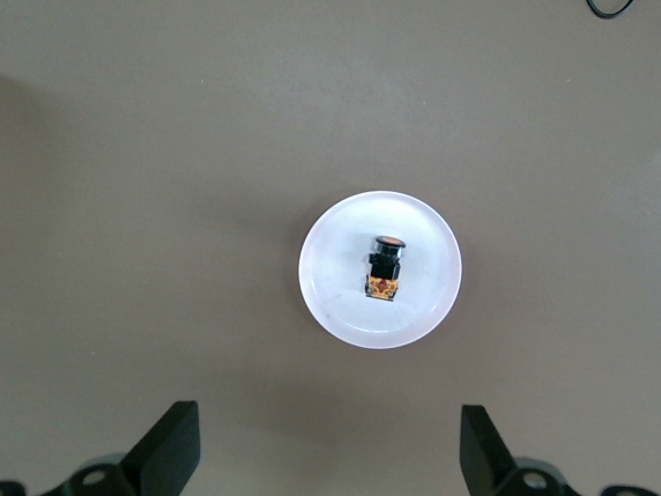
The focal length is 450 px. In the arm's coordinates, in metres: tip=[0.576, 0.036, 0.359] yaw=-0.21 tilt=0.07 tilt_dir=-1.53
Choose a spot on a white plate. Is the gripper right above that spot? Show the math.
White plate: pixel (339, 244)
Going straight down, the gripper lands at: (345, 246)
Gap right in the picture ≈ -0.007 m
Gap up in the picture ≈ 0.003 m
Picture right, in the arm's axes = (cos(yaw), sin(yaw)) = (cos(-0.21), sin(-0.21)) = (0.978, -0.208)
Picture up, in the arm's axes = (-sin(yaw), cos(yaw)) = (0.208, 0.978)
Move = gap right × picture right + gap up × picture up = -0.007 × (0.978, -0.208) + 0.003 × (0.208, 0.978) = (-0.006, 0.004) m
Goal = tip + move = (0.576, 0.036) + (-0.006, 0.004) = (0.570, 0.040) m
Length of the move = √((-0.006)² + 0.004²) = 0.007 m
Lined up (within 0.02 m)? 0.007 < 0.02, so yes
